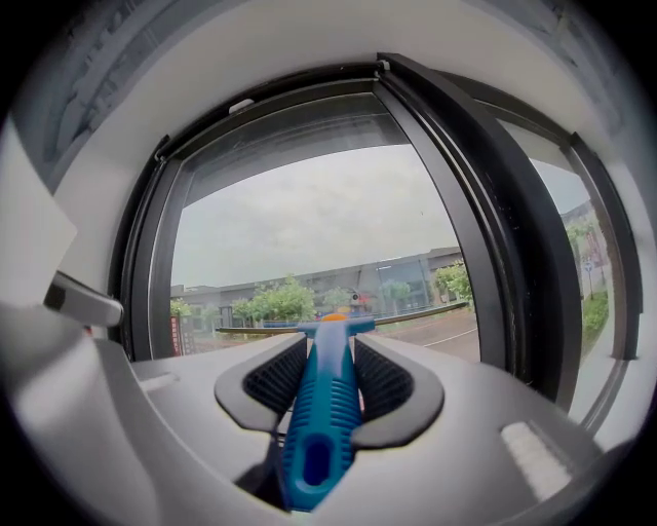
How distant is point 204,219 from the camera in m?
0.345

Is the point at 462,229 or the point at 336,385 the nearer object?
the point at 336,385

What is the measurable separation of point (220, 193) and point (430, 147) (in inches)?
19.84

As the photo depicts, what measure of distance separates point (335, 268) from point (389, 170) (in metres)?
0.230

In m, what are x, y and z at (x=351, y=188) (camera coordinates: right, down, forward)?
(0.039, -0.141, 0.289)

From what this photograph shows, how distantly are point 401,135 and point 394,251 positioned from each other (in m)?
0.291

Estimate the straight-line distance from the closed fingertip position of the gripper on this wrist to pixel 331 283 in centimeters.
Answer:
15.5

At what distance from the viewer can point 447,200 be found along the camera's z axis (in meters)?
0.212

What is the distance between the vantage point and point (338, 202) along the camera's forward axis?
288 millimetres

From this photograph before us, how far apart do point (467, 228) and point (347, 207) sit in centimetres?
20.4

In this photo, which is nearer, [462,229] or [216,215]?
[462,229]

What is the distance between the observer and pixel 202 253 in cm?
32.3

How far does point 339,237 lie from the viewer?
0.898 feet

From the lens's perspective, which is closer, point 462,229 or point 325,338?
point 325,338

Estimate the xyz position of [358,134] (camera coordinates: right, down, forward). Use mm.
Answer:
(65, -305, 313)

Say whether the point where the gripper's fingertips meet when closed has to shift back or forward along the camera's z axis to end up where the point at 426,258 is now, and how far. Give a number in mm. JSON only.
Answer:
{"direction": "forward", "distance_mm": 132}

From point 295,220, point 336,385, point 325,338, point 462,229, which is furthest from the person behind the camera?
point 295,220

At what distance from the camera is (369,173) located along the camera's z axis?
0.289 m

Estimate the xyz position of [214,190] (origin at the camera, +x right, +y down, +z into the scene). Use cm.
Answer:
(-34.0, -20.0, 36.2)

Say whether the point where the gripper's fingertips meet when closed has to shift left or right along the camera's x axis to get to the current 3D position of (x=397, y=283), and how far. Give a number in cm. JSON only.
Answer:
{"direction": "right", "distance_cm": 11.5}

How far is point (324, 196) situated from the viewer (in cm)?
29.6

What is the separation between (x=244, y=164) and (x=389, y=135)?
38.5cm

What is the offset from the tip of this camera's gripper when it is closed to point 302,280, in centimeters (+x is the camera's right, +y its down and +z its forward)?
(-4.5, -1.6, 16.2)

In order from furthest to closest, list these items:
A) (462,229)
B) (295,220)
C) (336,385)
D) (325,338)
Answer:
(295,220) → (462,229) → (325,338) → (336,385)

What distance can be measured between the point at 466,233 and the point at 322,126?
41.5 centimetres

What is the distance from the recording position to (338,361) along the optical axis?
88 millimetres

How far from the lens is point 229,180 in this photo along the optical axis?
358mm
